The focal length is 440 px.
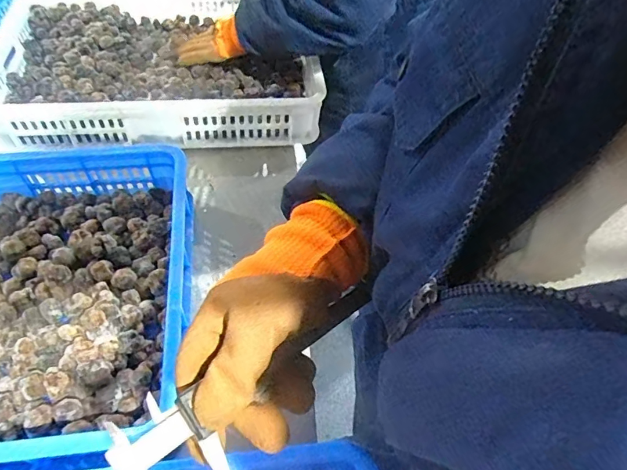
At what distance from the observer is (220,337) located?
0.924 feet

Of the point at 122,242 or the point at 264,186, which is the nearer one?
the point at 122,242

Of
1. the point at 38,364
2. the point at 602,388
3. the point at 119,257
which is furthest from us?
the point at 119,257

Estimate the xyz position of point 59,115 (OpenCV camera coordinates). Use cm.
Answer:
(-40.9, -19.3, 67.7)

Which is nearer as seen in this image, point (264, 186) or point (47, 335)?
point (47, 335)

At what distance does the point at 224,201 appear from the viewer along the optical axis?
2.376 ft

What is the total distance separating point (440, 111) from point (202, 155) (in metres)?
0.62

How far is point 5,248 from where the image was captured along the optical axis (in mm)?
570

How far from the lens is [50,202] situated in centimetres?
64.2

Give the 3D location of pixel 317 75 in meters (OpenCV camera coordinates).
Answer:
(0.004, -0.275, 0.759)

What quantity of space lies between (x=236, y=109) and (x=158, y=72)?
9.39 inches

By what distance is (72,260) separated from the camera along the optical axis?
57.5 centimetres

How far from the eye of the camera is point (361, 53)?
0.77 meters

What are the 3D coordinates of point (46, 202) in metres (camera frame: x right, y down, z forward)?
(-0.406, -0.050, 0.640)

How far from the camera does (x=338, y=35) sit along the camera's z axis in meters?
0.63

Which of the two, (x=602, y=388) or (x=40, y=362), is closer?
(x=602, y=388)

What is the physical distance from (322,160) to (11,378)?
462 millimetres

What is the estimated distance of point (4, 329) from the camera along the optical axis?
51.0 centimetres

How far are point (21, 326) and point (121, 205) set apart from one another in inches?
8.12

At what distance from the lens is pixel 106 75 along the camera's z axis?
78.9 cm

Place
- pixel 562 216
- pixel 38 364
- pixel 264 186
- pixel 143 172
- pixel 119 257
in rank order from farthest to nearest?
1. pixel 264 186
2. pixel 143 172
3. pixel 119 257
4. pixel 38 364
5. pixel 562 216

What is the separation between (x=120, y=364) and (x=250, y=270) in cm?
32.8

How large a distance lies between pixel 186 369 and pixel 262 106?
1.795ft
